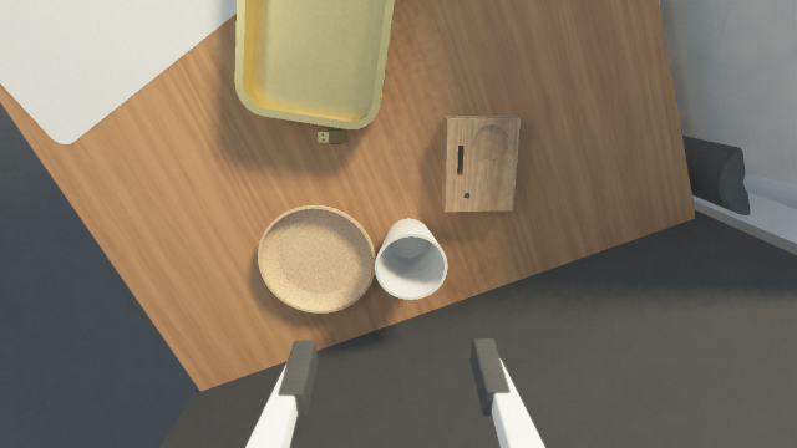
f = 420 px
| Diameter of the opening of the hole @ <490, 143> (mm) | 37 |
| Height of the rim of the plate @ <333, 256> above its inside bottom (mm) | 14 |
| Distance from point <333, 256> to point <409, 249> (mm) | 92 |
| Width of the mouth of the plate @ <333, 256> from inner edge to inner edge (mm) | 131 |
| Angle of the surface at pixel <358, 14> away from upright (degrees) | 90 |
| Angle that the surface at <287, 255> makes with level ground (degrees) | 0 |
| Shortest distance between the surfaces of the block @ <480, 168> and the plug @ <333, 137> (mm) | 106 |
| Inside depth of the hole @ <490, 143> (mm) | 4 |
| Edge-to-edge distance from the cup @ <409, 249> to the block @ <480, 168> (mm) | 27 |
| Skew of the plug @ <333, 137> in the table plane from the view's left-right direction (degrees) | 0 |
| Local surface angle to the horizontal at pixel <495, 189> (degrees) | 0 |
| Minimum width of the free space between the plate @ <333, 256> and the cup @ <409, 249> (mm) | 13 |
